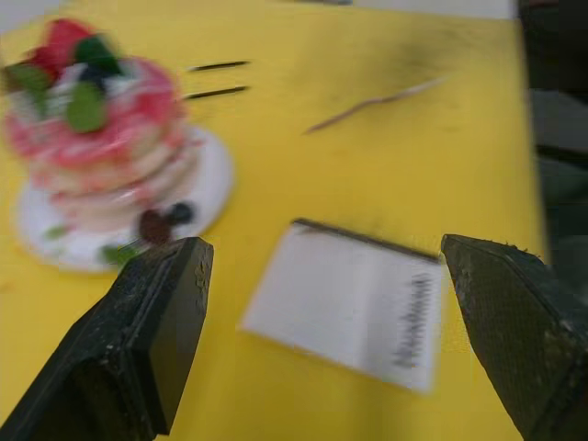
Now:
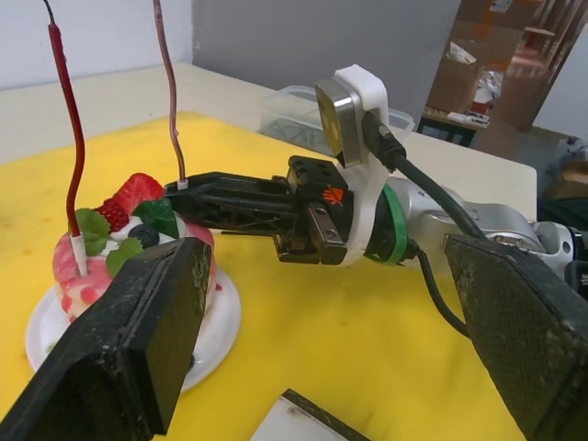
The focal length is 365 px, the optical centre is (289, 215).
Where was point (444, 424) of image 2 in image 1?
[446, 211]
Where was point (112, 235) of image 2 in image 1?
[60, 88]
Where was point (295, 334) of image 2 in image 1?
[288, 171]
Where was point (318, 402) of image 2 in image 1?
[326, 221]
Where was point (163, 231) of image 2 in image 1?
[117, 75]
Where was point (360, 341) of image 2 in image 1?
[354, 163]
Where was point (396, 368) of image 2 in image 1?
[393, 178]
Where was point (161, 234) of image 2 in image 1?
[116, 78]
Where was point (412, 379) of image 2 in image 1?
[410, 183]
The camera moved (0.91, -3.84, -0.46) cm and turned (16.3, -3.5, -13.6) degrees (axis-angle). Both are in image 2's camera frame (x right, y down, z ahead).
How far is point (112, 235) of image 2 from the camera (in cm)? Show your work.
Same point in image 1: (60, 88)
Lens distortion: small
With the camera's turn undone = (60, 88) rotated by (-16.3, 3.5, 13.6) degrees = (125, 156)
Disparity in y = 156 - 235 = -79 px
Pixels from centre = 156 - 215 = -59 px
Depth = (focal length * move down - pixels from centre * move ahead) / disparity = (365 * (-3.84) - (-59) * (-0.46)) / (-79) = (-1401.6 - 27.14) / (-79) = -1428.74 / (-79) = 18.1 cm
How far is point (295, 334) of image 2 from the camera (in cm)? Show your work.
Same point in image 1: (288, 171)
Lens distortion: small
With the camera's turn undone = (288, 171) rotated by (-16.3, 3.5, 13.6) degrees = (308, 278)
Disparity in y = 278 - 334 = -56 px
Pixels from centre = 278 - 215 = 63 px
Depth = (focal length * move down - pixels from centre * move ahead) / disparity = (365 * (-3.84) - 63 * (-0.46)) / (-56) = (-1401.6 - (-28.98)) / (-56) = -1372.62 / (-56) = 24.5 cm
